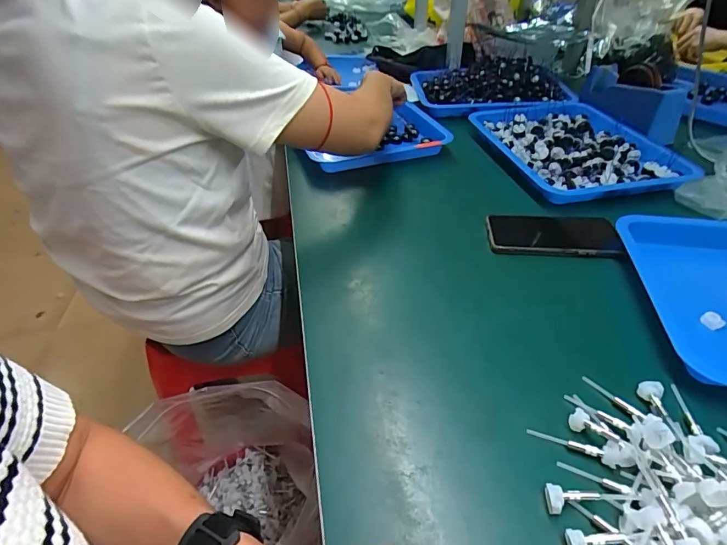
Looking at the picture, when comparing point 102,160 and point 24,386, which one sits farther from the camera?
point 102,160

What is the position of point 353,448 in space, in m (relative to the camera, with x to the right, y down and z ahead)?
(-0.009, 0.145, 0.342)

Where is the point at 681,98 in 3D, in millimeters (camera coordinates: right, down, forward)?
(572, -314, 751)

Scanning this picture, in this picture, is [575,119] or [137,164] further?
[575,119]

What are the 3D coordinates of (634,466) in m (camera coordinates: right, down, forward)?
(0.210, 0.150, 0.322)

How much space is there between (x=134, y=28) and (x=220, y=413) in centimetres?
54.5

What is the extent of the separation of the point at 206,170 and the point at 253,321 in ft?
0.860

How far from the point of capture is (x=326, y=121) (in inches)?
20.46

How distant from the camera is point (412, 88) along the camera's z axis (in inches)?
37.14

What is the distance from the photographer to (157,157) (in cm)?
46.6

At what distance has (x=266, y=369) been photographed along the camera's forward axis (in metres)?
0.780

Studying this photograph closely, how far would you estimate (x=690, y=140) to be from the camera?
74.3 centimetres

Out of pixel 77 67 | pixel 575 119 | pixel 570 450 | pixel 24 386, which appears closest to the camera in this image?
pixel 24 386

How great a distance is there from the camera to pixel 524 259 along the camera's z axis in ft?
1.737

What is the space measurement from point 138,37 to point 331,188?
32.5 centimetres

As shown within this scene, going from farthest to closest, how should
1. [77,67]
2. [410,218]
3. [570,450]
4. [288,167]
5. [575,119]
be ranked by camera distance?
[575,119] > [288,167] > [410,218] > [77,67] > [570,450]

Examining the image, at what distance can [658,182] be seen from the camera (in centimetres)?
61.0

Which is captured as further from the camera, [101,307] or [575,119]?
[575,119]

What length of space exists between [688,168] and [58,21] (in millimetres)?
795

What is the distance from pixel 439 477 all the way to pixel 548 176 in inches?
19.34

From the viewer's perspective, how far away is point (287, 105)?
1.607 feet

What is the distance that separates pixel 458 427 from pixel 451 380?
48 mm

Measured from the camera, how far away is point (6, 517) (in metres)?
0.198
